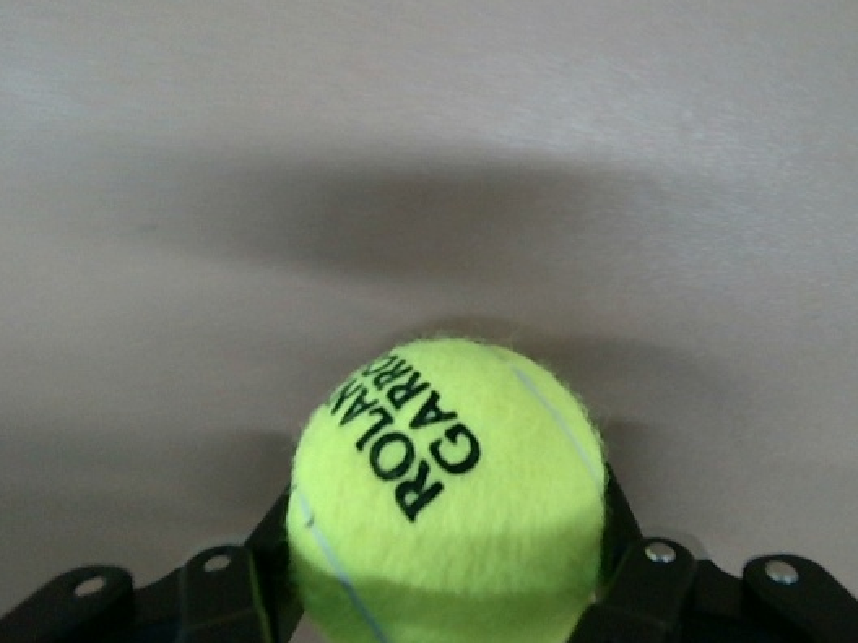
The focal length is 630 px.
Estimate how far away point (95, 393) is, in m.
0.181
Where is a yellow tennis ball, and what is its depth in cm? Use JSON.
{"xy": [449, 515], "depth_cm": 10.3}
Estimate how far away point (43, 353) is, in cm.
18.1
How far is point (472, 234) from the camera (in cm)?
17.0
